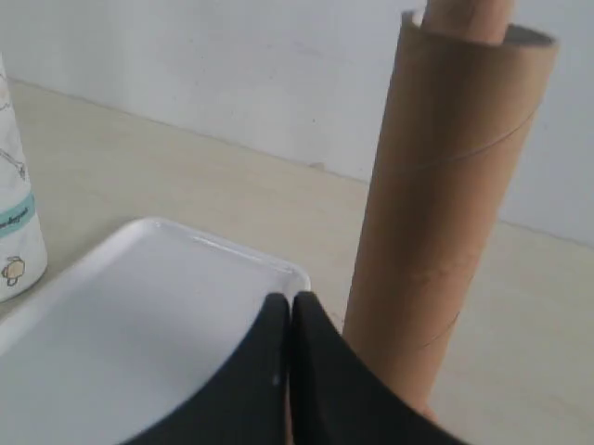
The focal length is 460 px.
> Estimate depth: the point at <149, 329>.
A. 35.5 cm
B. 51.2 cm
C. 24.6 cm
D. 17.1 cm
A
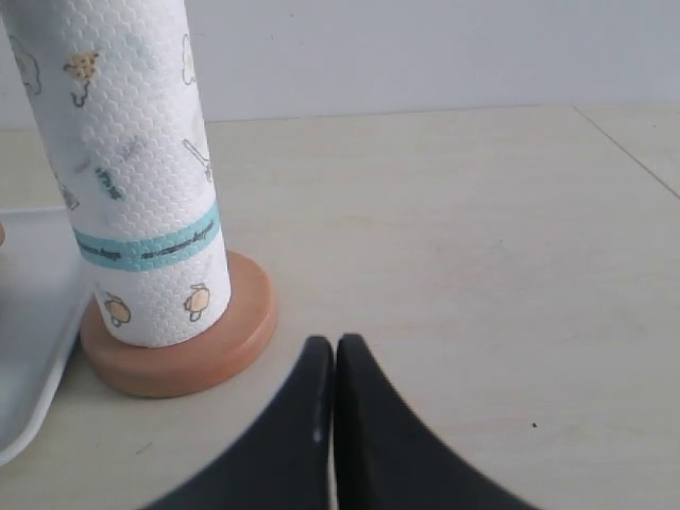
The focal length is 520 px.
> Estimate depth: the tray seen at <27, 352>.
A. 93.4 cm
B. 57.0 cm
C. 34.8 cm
C
